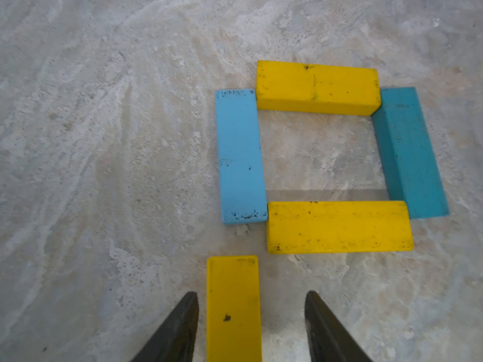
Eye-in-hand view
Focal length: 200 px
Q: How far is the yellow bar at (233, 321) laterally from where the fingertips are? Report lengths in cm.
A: left 1.0
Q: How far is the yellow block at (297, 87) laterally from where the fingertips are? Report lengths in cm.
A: right 3.2
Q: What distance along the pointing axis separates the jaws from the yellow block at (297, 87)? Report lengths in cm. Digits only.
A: 9.6
